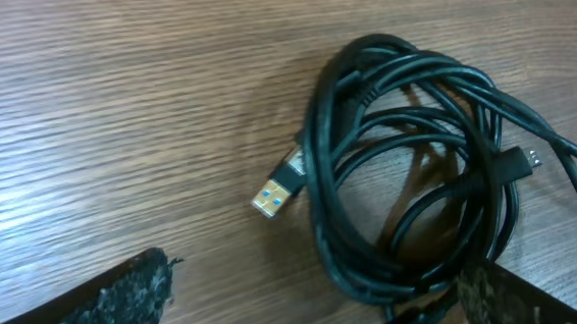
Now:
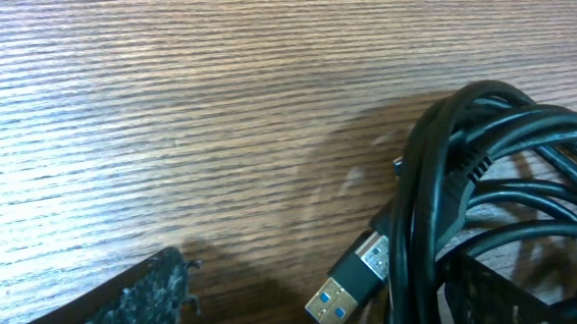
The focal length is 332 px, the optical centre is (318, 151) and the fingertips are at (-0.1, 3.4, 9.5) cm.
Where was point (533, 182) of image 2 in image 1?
[418, 109]
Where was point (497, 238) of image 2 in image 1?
[385, 145]
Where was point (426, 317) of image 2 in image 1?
[329, 190]
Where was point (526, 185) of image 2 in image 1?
[412, 111]
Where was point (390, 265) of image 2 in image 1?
[305, 161]
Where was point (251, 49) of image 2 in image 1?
[198, 18]
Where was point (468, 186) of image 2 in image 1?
[360, 108]
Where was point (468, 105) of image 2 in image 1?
[358, 52]
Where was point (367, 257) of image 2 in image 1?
[293, 161]
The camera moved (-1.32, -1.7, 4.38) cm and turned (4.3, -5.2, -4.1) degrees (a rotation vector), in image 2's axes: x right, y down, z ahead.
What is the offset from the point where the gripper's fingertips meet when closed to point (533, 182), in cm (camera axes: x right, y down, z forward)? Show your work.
In image 1: (418, 109)
Lens distortion: small
Without the rotation = (418, 109) rotated by (-4.3, 5.2, 4.1) degrees = (453, 142)
Parallax in x = 453 - 533 = -80 px
Pixels from centre = 453 - 318 = 135 px
Depth = (focal length · move right - pixels from centre · move ahead) / parallax = (332 · (-1.32) - 135 · 4.38) / (-80) = (-438.24 - 591.3) / (-80) = -1029.54 / (-80) = 12.9 cm
Right of the camera = (x - centre x) · depth / focal length = (533 - 318) · 12.9 / 332 = 8.4 cm
Down from the camera = (y - centre y) · depth / focal length = (182 - 151) · 12.9 / 332 = 1.2 cm
From the fingertips = (right, down, depth) - fingertips = (8.4, 1.2, 12.9) - (-0.1, 3.4, 9.5) = (8.5, -2.2, 3.4) cm
Between the fingers? no
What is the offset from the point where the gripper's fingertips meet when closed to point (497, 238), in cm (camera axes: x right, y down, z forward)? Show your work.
In image 1: (385, 145)
Lens distortion: small
Without the rotation = (385, 145) rotated by (-4.3, 5.2, 4.1) degrees = (417, 176)
Parallax in x = 417 - 497 = -80 px
Pixels from centre = 417 - 318 = 99 px
Depth = (focal length · move right - pixels from centre · move ahead) / parallax = (332 · (-1.32) - 99 · 4.38) / (-80) = (-438.24 - 433.62) / (-80) = -871.86 / (-80) = 10.9 cm
Right of the camera = (x - centre x) · depth / focal length = (497 - 318) · 10.9 / 332 = 5.9 cm
Down from the camera = (y - centre y) · depth / focal length = (238 - 151) · 10.9 / 332 = 2.9 cm
From the fingertips = (right, down, depth) - fingertips = (5.9, 2.9, 10.9) - (-0.1, 3.4, 9.5) = (6.0, -0.5, 1.4) cm
Between the fingers? no
